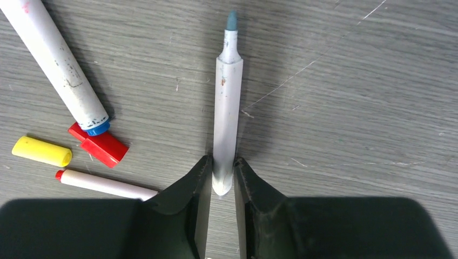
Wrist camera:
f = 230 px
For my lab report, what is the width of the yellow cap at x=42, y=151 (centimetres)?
1.3cm

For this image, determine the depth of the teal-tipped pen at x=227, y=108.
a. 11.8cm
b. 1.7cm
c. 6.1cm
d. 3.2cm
a

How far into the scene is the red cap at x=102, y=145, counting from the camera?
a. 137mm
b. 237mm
a

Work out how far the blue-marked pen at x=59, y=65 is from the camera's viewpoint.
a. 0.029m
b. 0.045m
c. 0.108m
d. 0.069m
c

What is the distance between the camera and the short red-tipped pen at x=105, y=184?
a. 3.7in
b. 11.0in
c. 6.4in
c

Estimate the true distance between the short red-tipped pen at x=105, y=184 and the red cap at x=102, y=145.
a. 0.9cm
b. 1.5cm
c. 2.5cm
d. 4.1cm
d

